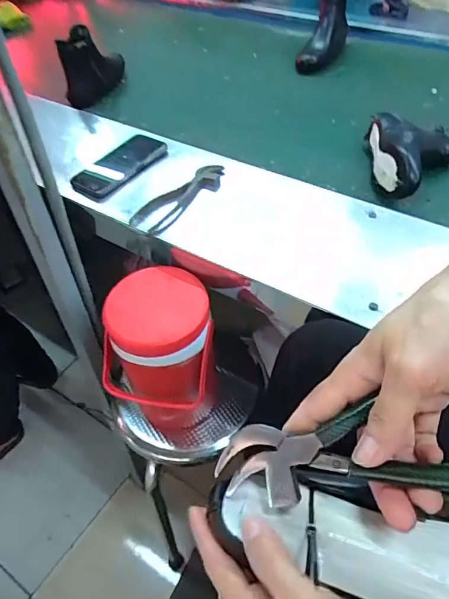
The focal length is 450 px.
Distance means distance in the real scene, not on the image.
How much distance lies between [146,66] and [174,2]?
0.584 metres

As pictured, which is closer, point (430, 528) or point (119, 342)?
point (430, 528)

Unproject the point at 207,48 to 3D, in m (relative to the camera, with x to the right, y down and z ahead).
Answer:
(-0.047, -0.692, 1.235)

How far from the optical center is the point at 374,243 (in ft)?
2.334

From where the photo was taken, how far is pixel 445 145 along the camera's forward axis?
76.0cm

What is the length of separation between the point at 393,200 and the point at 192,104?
55.5cm

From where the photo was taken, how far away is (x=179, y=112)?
102.0 centimetres

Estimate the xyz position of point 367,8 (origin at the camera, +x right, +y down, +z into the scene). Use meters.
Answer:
(0.407, -0.826, 1.270)

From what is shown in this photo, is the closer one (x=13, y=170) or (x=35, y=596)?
(x=13, y=170)

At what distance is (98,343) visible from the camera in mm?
723

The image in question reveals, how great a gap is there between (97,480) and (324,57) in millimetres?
1206

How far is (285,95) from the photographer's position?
40.49 inches

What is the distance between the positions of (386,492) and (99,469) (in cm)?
109.8

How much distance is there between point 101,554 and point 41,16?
1.786 m

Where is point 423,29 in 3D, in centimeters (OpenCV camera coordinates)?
(51.0, -69.1, 114.7)

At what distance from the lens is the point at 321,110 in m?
0.942

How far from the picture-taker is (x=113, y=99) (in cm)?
101.2

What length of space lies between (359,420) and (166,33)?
137.5cm

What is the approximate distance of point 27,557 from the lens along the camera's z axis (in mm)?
1067

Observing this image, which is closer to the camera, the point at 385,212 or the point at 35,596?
the point at 385,212

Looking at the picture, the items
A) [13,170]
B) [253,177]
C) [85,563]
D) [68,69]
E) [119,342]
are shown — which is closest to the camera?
[13,170]

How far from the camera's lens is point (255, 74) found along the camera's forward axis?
3.596ft

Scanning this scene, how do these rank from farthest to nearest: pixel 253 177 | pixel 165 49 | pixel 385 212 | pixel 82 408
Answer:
pixel 82 408, pixel 165 49, pixel 253 177, pixel 385 212
